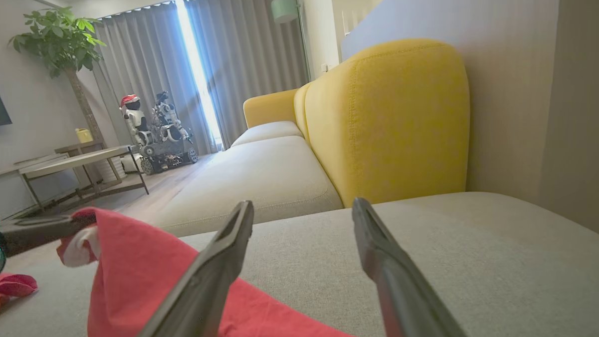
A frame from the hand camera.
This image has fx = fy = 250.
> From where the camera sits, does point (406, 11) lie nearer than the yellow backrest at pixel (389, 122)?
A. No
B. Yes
A. No
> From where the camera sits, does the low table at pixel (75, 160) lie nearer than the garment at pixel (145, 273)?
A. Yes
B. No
B. No
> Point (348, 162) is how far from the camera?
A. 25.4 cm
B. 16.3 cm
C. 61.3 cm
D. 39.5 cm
C. 61.3 cm
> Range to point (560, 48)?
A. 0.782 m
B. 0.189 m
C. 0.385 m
C. 0.385 m
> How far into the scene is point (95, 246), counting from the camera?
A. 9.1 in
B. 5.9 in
A. 9.1 in
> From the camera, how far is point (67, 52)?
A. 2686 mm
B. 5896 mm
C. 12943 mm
A. 2686 mm
